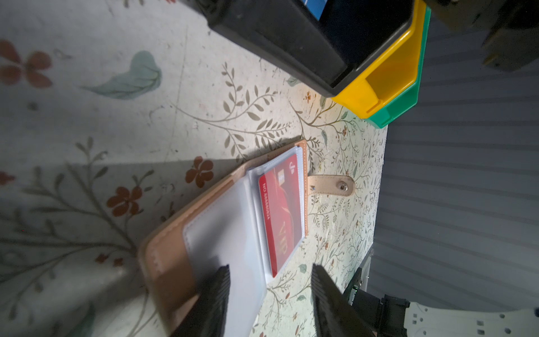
<question>How far laterally do the gripper fingers have to travel to be aligned with the card holder near (163, 263)?</question>
<answer>left 0.044 meters</answer>
<question>How far do you have to raise or lower the gripper, in its own frame, to point straight at the card holder near (163, 263)?</question>
<answer>up 0.020 meters</answer>
